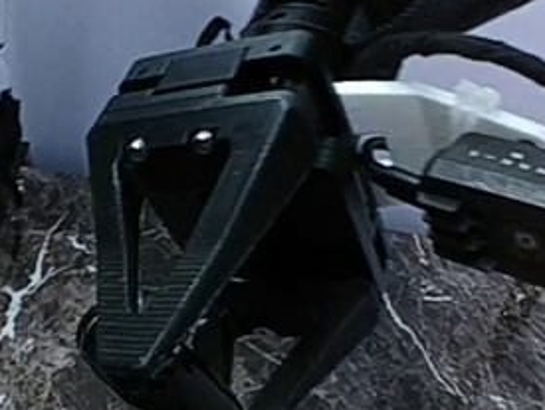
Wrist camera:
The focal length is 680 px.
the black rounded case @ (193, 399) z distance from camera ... 164 millimeters
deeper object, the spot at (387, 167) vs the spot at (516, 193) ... The spot at (387, 167)
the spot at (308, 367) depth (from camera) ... 199 millimeters
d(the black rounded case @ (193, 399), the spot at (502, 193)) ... 94 millimeters
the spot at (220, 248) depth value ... 161 millimeters
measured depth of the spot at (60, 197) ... 669 millimeters
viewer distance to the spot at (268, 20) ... 249 millimeters
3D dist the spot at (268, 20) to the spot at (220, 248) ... 119 millimeters
